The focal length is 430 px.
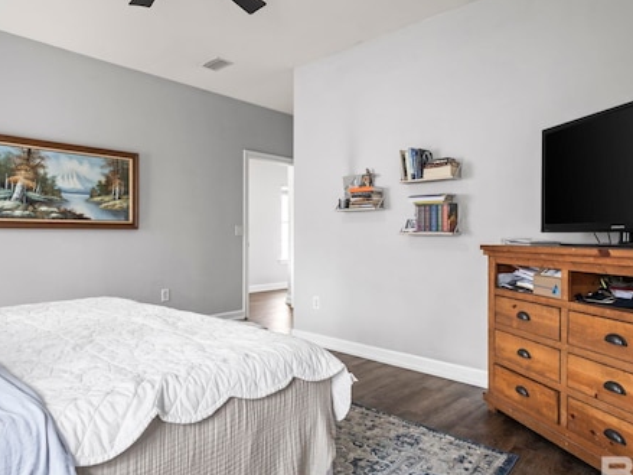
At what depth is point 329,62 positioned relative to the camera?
404cm

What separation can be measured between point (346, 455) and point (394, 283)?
173cm

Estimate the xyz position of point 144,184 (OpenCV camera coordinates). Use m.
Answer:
(-1.77, -0.55, 4.33)

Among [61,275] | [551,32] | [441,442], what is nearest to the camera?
[441,442]

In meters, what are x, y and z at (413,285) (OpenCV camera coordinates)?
(0.75, 0.38, 3.47)

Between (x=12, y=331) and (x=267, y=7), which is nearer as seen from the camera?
(x=12, y=331)

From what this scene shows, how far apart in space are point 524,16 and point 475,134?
2.57ft

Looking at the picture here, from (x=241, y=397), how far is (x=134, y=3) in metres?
2.38

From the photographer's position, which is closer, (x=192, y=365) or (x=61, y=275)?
(x=192, y=365)

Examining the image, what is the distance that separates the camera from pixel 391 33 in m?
3.61

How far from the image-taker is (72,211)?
3783 mm

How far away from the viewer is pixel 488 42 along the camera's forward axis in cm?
311

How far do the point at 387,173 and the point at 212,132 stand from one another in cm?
230

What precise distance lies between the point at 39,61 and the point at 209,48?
1.45 meters

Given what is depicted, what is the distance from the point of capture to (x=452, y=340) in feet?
10.6

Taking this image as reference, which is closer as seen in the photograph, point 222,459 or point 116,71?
point 222,459

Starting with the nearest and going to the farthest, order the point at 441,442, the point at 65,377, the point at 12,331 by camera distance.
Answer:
the point at 65,377 → the point at 12,331 → the point at 441,442

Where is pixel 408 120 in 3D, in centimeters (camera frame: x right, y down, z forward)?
(72, -93, 351)

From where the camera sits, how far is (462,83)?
127 inches

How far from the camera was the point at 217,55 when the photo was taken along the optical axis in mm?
3920

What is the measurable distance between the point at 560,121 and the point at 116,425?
9.51ft

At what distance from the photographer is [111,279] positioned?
4059 mm

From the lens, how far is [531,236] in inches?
114
